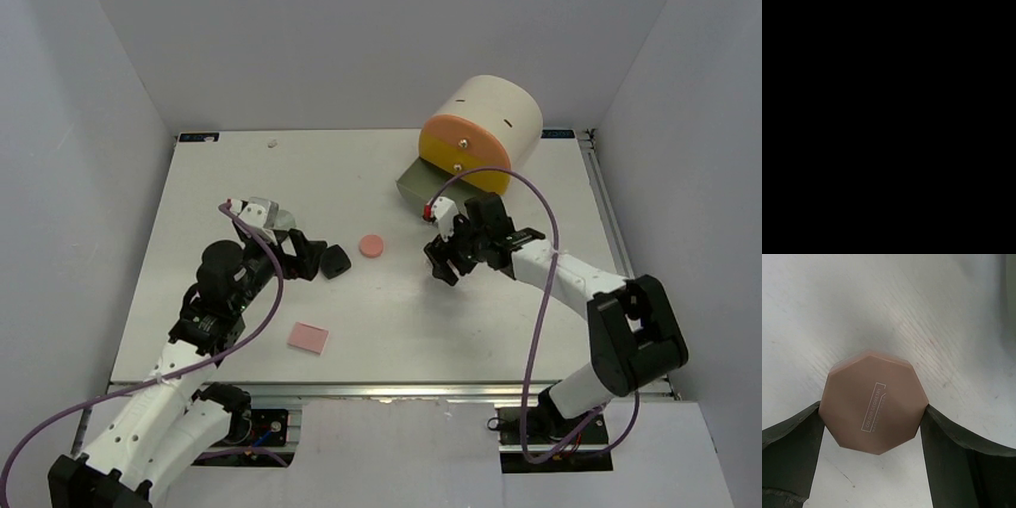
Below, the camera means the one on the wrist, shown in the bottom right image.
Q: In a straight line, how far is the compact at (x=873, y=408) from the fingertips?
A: about 2.3cm
